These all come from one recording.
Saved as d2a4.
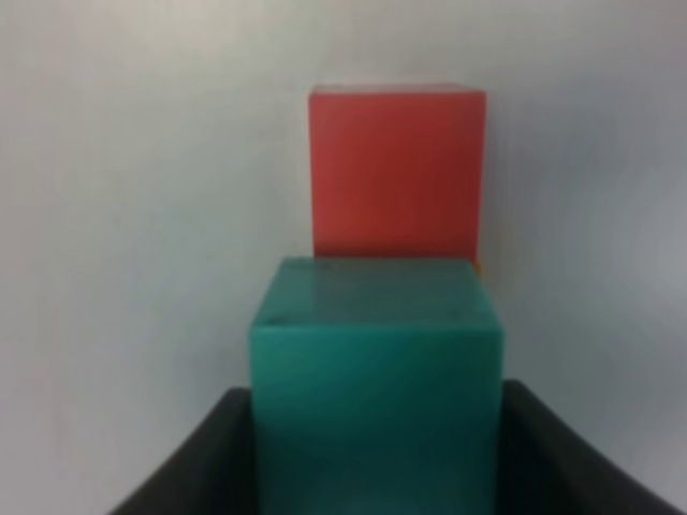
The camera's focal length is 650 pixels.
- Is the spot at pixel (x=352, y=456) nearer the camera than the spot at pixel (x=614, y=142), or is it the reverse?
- The spot at pixel (x=352, y=456).
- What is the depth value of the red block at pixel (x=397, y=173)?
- Roughly 0.151 m.
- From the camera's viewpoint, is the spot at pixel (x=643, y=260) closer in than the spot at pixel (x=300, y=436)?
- No.
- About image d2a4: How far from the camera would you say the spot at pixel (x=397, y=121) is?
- Roughly 0.148 m.
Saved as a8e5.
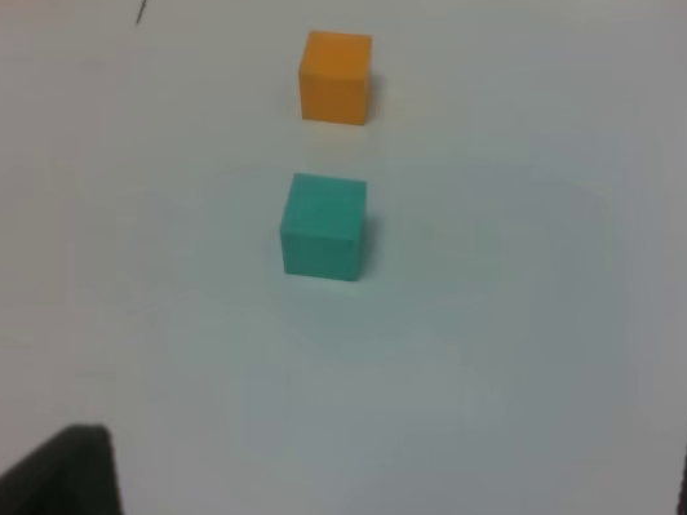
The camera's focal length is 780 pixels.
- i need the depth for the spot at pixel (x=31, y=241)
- Roughly 0.440 m.
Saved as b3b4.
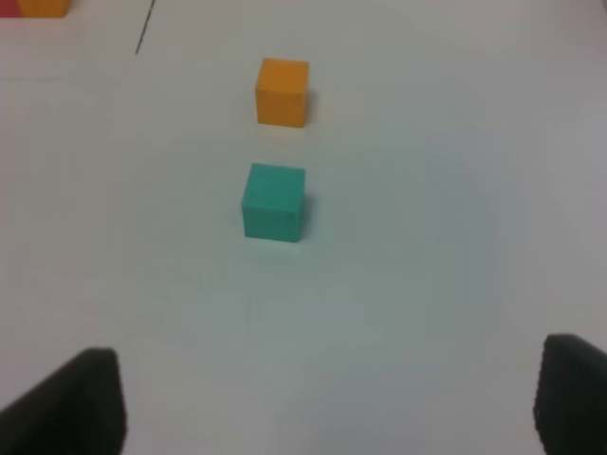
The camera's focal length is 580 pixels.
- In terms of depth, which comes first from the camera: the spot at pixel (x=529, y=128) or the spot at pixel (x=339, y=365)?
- The spot at pixel (x=339, y=365).
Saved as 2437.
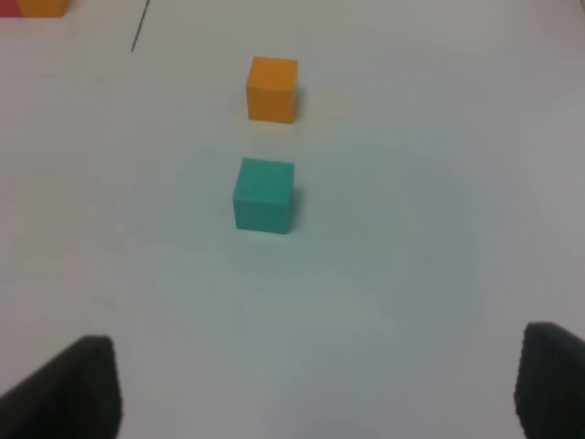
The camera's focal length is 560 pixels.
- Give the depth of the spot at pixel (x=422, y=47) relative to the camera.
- Roughly 0.595 m.
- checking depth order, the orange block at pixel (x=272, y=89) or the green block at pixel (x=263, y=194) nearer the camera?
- The green block.
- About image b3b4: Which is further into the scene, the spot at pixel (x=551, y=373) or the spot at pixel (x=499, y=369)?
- The spot at pixel (x=499, y=369).
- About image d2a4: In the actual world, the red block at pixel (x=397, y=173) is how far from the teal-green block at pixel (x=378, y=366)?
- Roughly 0.059 m.
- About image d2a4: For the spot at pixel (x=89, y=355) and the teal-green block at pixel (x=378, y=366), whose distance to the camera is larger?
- The spot at pixel (x=89, y=355).
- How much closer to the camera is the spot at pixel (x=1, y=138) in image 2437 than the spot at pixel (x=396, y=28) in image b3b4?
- 0.137 m.
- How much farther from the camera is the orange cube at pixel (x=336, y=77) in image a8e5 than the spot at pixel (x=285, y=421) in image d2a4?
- 0.374 m.
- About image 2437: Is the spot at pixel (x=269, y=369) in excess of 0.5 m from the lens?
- No.
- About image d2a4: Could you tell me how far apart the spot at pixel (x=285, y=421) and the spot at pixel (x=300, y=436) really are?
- Roughly 0.003 m.
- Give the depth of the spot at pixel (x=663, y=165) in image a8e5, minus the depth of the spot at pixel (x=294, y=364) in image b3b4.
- 0.128 m.
